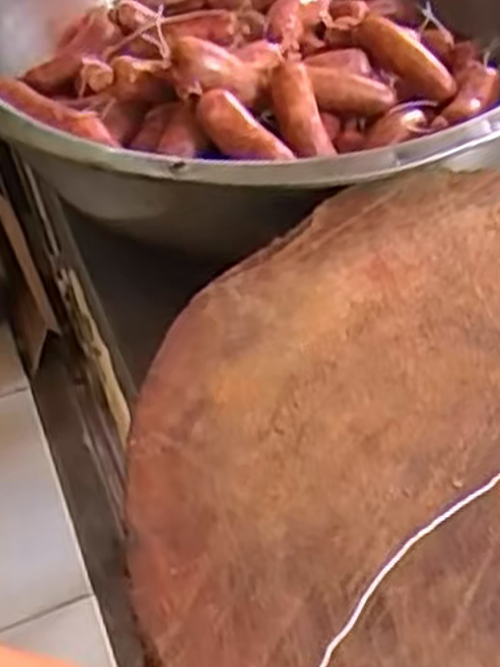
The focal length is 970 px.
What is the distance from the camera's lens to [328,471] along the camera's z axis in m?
0.41

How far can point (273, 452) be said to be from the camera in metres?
0.41

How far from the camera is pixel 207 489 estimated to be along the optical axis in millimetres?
402

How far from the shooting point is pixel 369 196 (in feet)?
1.72

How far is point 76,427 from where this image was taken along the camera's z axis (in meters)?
1.52

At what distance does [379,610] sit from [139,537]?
10.1 cm

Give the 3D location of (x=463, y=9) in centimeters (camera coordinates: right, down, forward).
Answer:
(17.3, -26.2, 77.0)

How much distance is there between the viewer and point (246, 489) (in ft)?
1.31

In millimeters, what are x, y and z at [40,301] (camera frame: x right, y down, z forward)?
(-301, -46, 1443)

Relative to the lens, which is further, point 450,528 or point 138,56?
point 138,56

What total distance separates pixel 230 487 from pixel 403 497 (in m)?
0.07

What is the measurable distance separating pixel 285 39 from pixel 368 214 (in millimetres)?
221

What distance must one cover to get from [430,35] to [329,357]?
13.80 inches

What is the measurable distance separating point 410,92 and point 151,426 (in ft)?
1.13

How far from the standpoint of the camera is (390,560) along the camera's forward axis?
0.37 m

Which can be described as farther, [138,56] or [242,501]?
[138,56]

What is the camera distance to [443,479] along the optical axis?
397mm

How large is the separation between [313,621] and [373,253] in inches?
7.91

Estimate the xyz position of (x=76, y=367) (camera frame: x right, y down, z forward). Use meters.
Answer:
(-0.260, 0.052, 1.499)

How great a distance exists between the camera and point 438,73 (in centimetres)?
65.3

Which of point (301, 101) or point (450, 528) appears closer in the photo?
point (450, 528)
